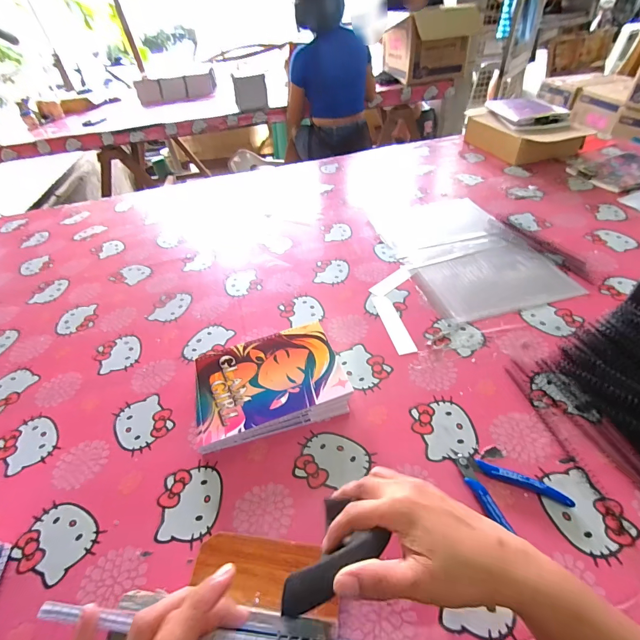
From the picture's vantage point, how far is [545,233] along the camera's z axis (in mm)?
716

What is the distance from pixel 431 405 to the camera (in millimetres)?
451

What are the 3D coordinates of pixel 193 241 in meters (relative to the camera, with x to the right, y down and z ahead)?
(-0.312, -0.195, 0.830)

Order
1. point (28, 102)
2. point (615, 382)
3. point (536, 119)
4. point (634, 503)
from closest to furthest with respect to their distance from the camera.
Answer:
point (634, 503) → point (615, 382) → point (536, 119) → point (28, 102)

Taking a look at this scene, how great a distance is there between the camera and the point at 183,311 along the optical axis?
0.633 meters

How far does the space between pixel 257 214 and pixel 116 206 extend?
448 millimetres

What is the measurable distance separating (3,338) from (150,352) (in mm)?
312

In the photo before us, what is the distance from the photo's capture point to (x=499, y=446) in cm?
40.3

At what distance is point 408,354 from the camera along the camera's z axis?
1.685 ft

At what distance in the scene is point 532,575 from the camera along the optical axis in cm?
20.6

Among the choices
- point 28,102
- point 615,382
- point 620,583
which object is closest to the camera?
point 620,583

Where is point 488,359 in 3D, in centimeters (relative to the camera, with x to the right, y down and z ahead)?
(24.6, 5.8, 49.1)

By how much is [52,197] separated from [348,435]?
2718 mm

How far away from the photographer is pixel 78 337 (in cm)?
61.5

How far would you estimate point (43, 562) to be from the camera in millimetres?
361

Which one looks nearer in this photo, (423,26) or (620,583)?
(620,583)

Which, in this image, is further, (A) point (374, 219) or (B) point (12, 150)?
(B) point (12, 150)

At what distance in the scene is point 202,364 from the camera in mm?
500

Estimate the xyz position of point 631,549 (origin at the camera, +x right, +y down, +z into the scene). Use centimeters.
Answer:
(30.2, 22.2, 32.5)

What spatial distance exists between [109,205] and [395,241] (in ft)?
2.892

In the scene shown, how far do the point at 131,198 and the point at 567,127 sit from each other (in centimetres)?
132.7

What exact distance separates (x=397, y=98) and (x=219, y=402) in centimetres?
202.2
